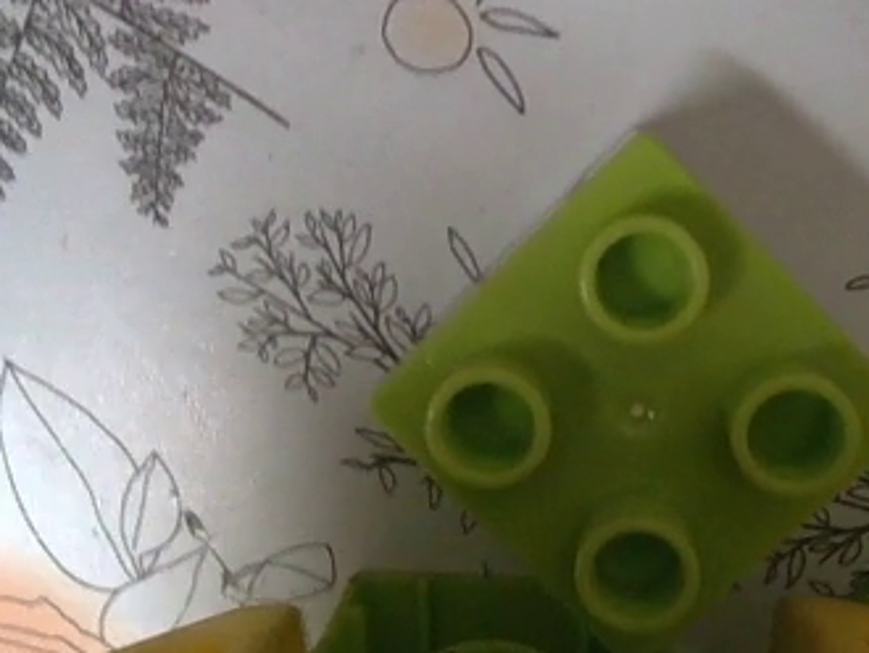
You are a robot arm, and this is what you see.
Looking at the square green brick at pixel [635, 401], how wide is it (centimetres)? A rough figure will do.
roughly 3 centimetres

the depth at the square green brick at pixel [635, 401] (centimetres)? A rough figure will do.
Roughly 8 centimetres.

